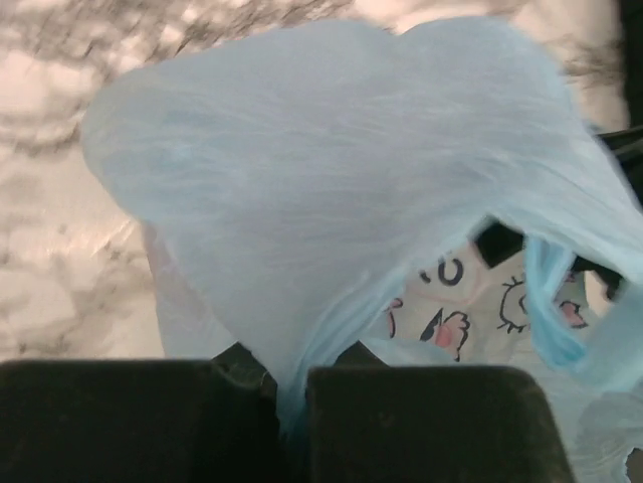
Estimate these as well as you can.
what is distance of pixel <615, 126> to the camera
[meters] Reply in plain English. The camera is 0.500 meters from pixel <615, 126>.
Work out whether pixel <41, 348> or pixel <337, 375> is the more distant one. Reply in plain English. Pixel <41, 348> is further.
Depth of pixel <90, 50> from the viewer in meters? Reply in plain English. That's 0.304 meters.
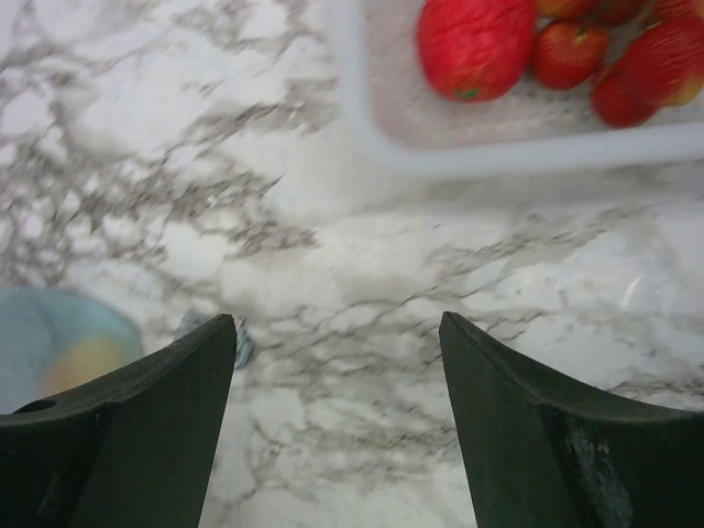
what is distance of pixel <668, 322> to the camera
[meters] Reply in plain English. The camera is 0.247 meters from pixel <668, 322>.
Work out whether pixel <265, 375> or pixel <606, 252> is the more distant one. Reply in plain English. Pixel <265, 375> is further.
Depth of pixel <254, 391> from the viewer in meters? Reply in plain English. That's 0.307 meters.
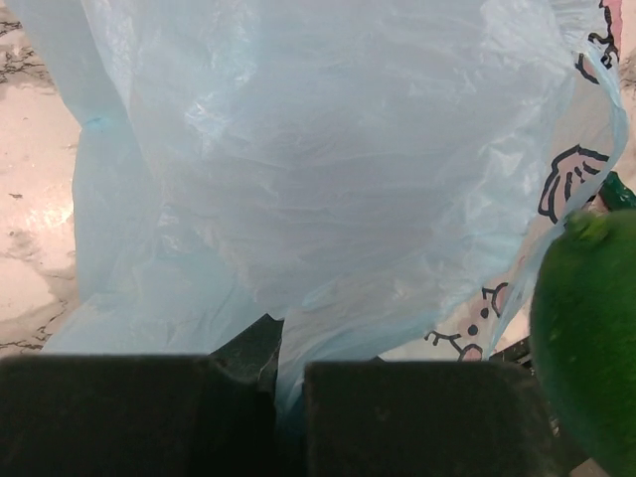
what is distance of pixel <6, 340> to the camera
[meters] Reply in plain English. The camera is 0.229 meters from pixel <6, 340>.
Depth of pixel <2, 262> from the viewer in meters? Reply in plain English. That's 0.226 meters.
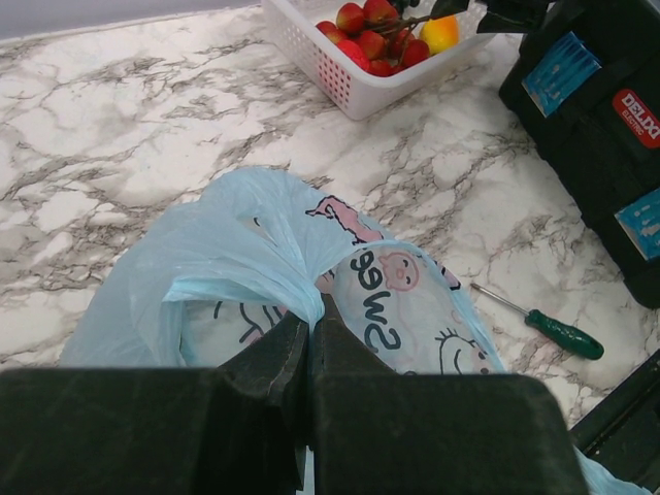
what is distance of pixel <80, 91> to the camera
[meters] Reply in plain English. The camera is 0.480 meters from pixel <80, 91>.
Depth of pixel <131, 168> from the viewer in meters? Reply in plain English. That's 0.450 meters.
